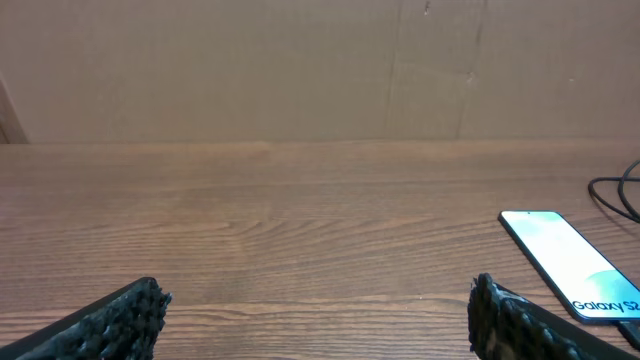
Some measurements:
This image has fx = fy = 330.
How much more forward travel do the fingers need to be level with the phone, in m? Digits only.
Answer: 0.152
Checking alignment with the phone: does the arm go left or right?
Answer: right
